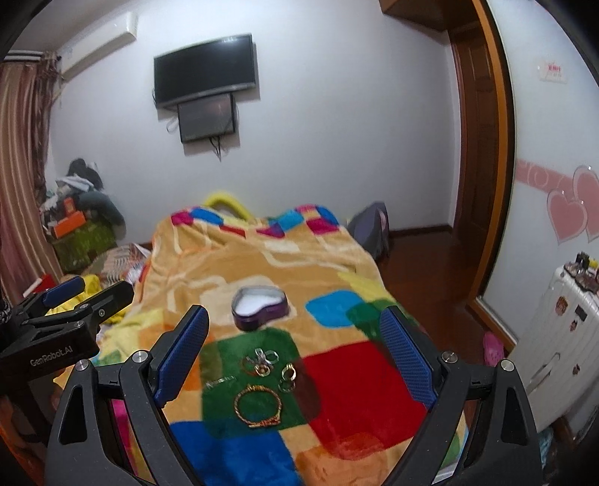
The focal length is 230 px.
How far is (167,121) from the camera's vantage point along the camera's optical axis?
1.318 metres

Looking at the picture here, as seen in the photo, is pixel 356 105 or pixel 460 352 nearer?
pixel 460 352

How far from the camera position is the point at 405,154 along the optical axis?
1.596 metres

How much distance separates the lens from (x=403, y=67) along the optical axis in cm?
126.1

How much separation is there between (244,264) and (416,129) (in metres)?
1.790

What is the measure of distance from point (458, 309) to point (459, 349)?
0.317 metres

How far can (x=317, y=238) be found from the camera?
86.1 centimetres

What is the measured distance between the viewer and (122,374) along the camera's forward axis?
0.062 m

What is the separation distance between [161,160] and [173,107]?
0.405 meters

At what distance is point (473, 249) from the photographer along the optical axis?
1.579 meters

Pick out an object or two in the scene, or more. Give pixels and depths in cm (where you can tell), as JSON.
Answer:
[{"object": "gold twisted bangle", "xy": [257, 406]}, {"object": "dark wooden floor", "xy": [423, 269], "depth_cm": 147.6}, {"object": "multicoloured plush blanket", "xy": [348, 378], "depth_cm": 25.8}]

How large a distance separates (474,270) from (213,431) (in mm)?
1892

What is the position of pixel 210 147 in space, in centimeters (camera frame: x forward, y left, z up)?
(145.3, 57.5, 70.6)

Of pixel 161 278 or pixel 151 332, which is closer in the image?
pixel 151 332

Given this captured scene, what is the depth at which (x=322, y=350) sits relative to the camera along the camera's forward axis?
0.304 meters

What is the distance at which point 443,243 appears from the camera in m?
1.767

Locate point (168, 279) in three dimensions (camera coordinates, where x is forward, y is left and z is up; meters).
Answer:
(0.645, 0.385, -0.101)

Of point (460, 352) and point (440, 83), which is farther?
point (440, 83)
